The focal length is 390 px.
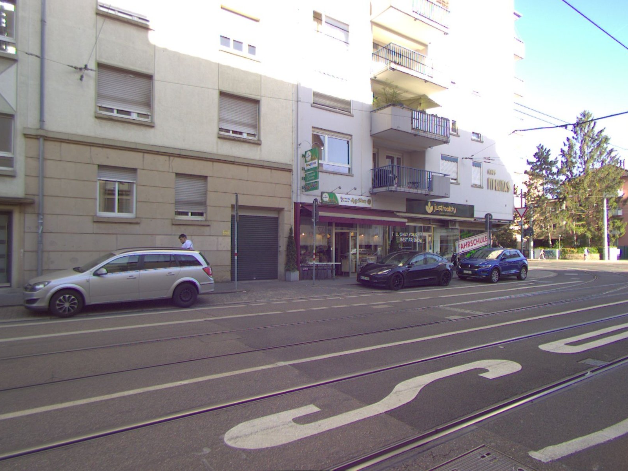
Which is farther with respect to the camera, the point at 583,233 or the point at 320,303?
the point at 583,233

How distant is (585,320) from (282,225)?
1118 cm

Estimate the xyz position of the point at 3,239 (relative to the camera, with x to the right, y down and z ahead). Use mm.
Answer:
(-9345, 120, 11495)

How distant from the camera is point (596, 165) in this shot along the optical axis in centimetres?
5281

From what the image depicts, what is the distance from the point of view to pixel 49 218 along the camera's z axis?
11762 mm

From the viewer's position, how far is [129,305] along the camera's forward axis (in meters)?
9.85

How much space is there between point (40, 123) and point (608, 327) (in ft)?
49.8

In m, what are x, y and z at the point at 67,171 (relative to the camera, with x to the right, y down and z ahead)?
(-7.74, -1.92, 12.03)

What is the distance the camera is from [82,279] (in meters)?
8.87

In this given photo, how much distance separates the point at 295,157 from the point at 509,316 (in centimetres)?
1110

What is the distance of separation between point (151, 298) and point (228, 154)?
6.37m

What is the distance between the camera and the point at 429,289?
45.4 ft

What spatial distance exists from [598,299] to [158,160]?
46.6 ft

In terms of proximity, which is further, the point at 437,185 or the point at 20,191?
the point at 437,185

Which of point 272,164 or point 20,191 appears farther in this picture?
point 272,164

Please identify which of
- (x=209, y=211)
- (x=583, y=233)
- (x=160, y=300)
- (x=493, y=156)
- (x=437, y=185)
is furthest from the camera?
(x=583, y=233)

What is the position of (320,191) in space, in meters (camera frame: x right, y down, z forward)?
(0.28, -1.91, 17.45)

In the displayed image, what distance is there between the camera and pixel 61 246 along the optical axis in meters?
11.9

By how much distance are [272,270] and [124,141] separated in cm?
736

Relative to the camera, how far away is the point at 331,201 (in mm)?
17890

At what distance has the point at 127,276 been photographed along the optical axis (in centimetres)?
938

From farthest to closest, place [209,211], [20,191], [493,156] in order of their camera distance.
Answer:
[493,156]
[209,211]
[20,191]

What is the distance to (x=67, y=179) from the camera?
473 inches
